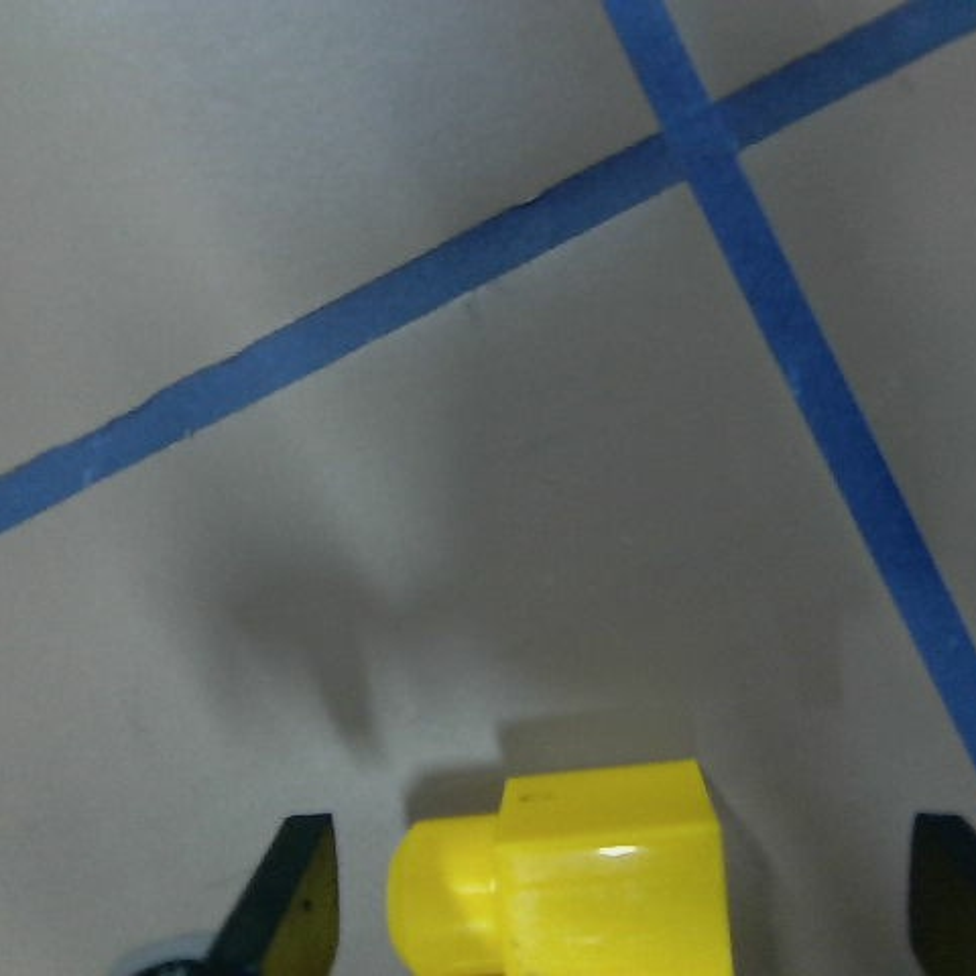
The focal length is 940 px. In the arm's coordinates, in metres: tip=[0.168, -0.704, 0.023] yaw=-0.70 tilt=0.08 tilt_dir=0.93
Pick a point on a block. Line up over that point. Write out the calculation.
Block: at (564, 875)
Spot straight below the gripper: (629, 830)
Error right in the picture ≈ -0.011 m
Error up in the picture ≈ -0.005 m
Picture right, in the arm's axes = (cos(yaw), sin(yaw)) = (cos(-0.70), sin(-0.70)) = (0.765, -0.644)
Picture up, in the arm's axes = (-sin(yaw), cos(yaw)) = (0.644, 0.765)
Move = error right × picture right + error up × picture up = -0.011 × (0.765, -0.644) + (-0.005) × (0.644, 0.765) = (-0.012, 0.003) m
New position = tip + move = (0.168, -0.704) + (-0.012, 0.003) = (0.156, -0.701) m
Length of the move = √((-0.012)² + 0.003²) = 0.012 m
Lined up already (within 0.02 m)? 0.012 < 0.02, so yes
